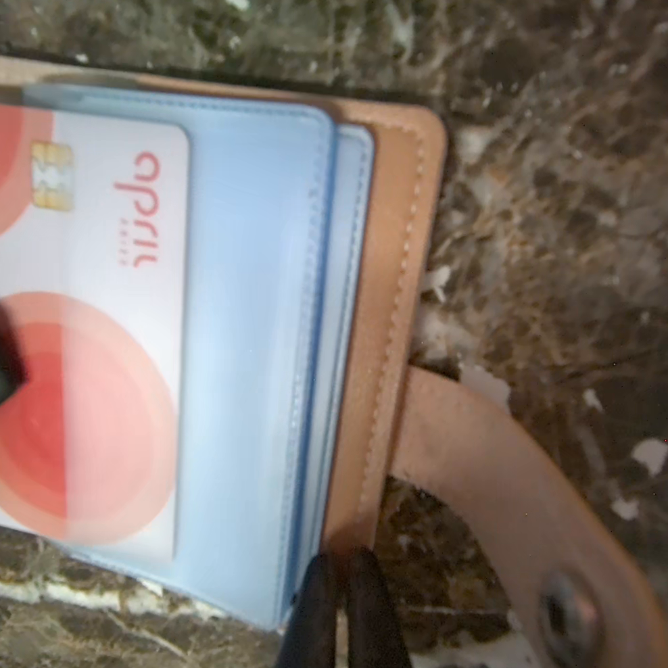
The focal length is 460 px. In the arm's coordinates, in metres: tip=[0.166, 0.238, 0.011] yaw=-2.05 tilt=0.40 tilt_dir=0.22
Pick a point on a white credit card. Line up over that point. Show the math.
White credit card: at (88, 317)
Spot straight below the gripper: (340, 572)
Gap right in the picture: about -0.046 m
Gap up in the picture: about 0.051 m
Picture right, in the arm's axes = (cos(yaw), sin(yaw)) = (cos(-2.05), sin(-2.05)) = (-0.461, -0.887)
Picture up, in the arm's axes = (-sin(yaw), cos(yaw)) = (0.887, -0.461)
Move = gap right * picture right + gap up * picture up = -0.046 * (-0.461, -0.887) + 0.051 * (0.887, -0.461) = (0.066, 0.017) m
Goal = tip + move = (0.166, 0.238) + (0.066, 0.017) = (0.232, 0.255) m
Distance to move = sqrt(0.066^2 + 0.017^2) = 0.068 m
Lined up to begin with (within 0.02 m)? 0.068 >= 0.02, so no
